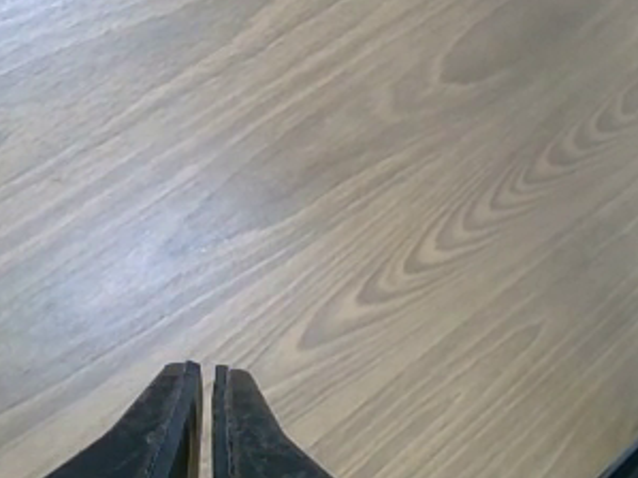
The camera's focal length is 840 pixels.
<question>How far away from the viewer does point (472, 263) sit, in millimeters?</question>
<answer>410 mm</answer>
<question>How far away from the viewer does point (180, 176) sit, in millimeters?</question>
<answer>309 mm</answer>
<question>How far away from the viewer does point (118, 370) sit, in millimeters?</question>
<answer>299 mm</answer>
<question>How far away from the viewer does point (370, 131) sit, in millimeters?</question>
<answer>363 mm</answer>
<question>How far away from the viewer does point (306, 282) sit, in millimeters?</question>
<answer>349 mm</answer>
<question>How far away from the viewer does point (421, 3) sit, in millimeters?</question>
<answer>375 mm</answer>
